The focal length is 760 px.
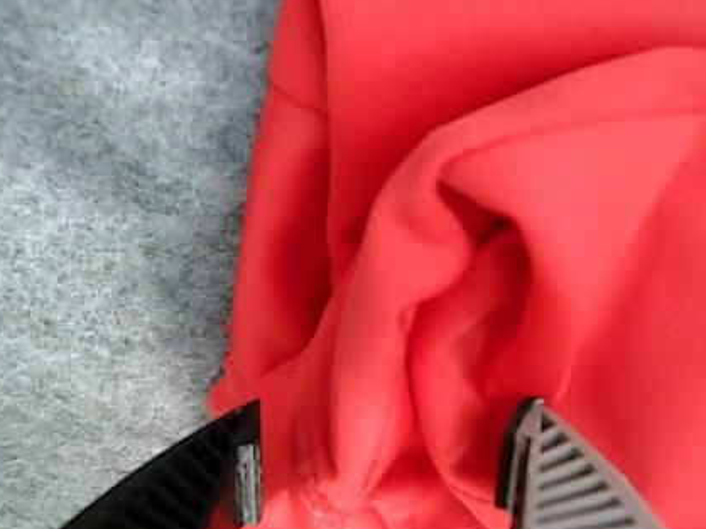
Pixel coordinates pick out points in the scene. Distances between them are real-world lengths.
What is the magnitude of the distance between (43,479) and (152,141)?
93 mm

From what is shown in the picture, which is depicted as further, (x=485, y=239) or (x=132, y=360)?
(x=132, y=360)

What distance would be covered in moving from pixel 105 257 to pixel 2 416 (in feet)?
0.166

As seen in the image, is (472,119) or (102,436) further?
(102,436)

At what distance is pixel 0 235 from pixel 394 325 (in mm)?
74

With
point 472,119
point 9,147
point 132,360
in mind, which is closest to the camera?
point 472,119

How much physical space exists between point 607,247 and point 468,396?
1.25 inches

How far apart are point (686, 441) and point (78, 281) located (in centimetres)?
10.9

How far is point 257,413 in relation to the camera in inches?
4.86

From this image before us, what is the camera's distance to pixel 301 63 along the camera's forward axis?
10.8 centimetres

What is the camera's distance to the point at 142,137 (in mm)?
123

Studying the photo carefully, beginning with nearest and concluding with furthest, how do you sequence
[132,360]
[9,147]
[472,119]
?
[472,119], [9,147], [132,360]

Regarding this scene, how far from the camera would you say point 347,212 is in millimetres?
116

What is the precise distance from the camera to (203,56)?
11.6 cm

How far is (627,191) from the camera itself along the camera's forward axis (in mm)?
109

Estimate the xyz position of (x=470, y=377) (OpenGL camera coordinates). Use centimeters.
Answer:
(1.9, -1.8, -12.4)

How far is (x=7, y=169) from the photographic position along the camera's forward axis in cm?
12.5

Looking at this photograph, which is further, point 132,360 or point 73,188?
point 132,360

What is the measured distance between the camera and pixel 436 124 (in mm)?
107

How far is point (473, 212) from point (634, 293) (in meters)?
0.030

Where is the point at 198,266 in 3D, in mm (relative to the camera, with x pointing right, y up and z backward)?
(-28, 0, -139)

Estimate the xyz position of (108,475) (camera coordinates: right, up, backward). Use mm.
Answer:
(-57, -49, -173)

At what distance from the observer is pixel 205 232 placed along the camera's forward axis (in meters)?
0.135
